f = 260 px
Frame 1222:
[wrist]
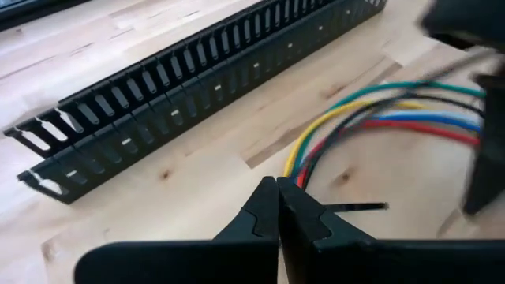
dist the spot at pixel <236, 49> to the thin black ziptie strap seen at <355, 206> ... 192 mm
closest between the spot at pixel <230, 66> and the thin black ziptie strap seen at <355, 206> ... The thin black ziptie strap seen at <355, 206>
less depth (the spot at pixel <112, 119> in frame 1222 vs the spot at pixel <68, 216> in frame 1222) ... The spot at pixel <68, 216> in frame 1222
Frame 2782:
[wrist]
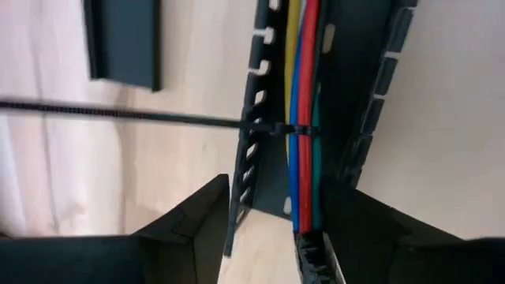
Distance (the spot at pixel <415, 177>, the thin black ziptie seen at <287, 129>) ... 91 mm
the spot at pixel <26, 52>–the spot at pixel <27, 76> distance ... 18 mm
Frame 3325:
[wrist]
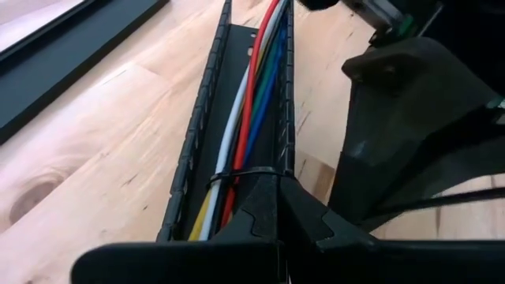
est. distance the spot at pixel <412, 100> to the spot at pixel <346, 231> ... 65 mm
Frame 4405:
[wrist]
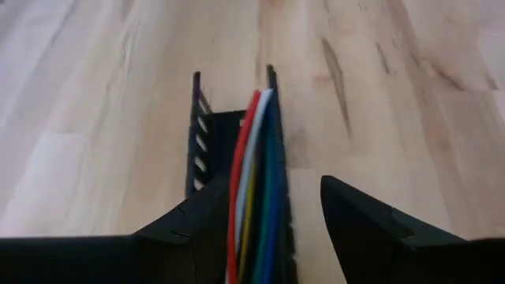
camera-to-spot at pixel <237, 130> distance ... 197 mm
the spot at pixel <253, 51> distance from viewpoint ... 241 mm
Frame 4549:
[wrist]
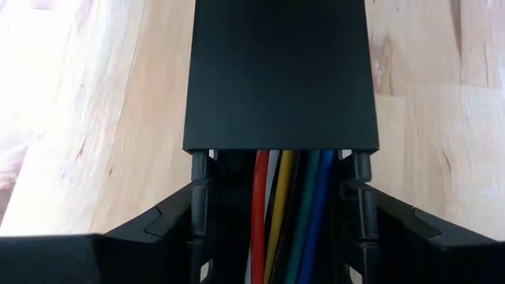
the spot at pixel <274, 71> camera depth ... 72 mm
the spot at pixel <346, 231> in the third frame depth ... 62 mm
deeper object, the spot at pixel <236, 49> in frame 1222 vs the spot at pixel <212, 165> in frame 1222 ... The spot at pixel <236, 49> in frame 1222
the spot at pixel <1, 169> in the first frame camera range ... 215 mm
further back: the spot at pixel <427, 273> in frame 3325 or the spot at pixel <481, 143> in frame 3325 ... The spot at pixel <481, 143> in frame 3325
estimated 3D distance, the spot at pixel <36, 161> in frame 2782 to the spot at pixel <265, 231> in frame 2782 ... 220 mm
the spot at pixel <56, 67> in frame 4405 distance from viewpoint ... 266 mm
